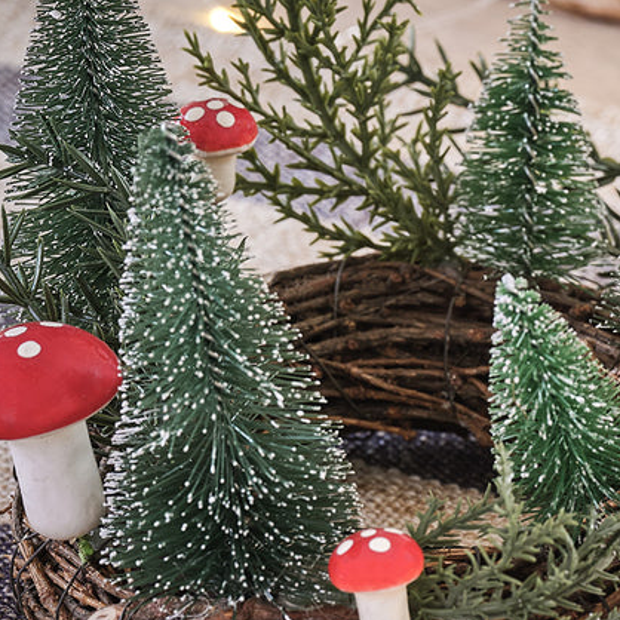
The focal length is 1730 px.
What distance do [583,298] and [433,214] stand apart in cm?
7

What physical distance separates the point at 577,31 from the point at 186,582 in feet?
1.87

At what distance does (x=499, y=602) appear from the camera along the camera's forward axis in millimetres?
529

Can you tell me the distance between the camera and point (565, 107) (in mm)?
626

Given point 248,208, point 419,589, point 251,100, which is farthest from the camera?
point 248,208

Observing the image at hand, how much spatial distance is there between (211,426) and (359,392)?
6.7 inches

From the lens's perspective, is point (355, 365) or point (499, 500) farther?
point (355, 365)

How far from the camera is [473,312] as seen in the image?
0.69 m

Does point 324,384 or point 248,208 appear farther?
point 248,208

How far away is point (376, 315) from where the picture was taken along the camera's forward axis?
69 cm

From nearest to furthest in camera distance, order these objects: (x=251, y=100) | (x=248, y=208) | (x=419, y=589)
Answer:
(x=419, y=589) → (x=251, y=100) → (x=248, y=208)

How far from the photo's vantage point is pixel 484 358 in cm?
69

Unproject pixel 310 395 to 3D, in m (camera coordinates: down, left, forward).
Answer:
(0.03, 0.00, 0.56)

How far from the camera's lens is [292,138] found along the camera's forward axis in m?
0.73

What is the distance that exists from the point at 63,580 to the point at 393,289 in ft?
0.60

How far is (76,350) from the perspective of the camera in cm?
55

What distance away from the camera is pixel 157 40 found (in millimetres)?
1026

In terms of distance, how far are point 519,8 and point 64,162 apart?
0.58ft

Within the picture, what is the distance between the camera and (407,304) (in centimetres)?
69

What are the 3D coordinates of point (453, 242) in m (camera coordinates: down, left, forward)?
(-0.03, -0.06, 0.68)

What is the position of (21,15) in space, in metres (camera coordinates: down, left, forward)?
(-0.18, 0.17, 1.06)

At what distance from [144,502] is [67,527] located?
0.05 m
